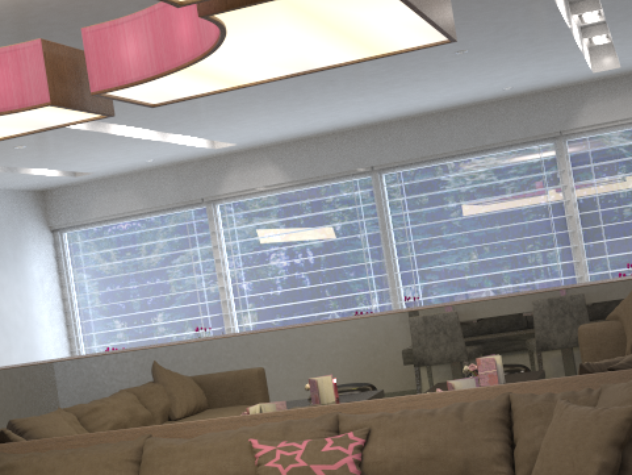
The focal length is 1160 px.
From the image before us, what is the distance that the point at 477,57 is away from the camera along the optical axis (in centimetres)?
812

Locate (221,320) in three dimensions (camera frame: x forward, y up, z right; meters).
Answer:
(11.77, -0.84, -0.96)

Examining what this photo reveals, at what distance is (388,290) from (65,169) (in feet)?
10.8

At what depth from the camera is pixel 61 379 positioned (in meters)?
4.89

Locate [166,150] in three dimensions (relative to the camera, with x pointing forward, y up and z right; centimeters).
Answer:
(1045, 78, -135)

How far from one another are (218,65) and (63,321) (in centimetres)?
888

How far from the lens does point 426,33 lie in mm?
3743

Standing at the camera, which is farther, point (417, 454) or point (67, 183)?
point (67, 183)

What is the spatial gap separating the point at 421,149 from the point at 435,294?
138cm

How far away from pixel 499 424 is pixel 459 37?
12.1 feet

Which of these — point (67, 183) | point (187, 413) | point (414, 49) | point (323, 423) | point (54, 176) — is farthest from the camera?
point (67, 183)

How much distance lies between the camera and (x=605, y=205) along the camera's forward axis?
10679 mm

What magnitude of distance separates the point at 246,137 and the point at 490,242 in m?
2.51

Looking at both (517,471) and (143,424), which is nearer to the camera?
(517,471)

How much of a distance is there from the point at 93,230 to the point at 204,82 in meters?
8.46

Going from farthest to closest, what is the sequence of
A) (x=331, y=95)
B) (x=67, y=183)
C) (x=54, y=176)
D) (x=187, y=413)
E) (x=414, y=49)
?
(x=67, y=183), (x=54, y=176), (x=331, y=95), (x=187, y=413), (x=414, y=49)

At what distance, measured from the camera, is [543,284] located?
1085 cm

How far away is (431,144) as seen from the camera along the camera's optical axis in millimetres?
10959

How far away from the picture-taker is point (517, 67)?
8.93m

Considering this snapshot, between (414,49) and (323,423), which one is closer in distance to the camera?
(414,49)

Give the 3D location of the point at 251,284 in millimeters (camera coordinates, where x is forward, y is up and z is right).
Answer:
(11675, -477, -650)

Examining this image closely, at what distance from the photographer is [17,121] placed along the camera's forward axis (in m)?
4.12

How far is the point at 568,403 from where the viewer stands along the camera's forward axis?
3.76 meters
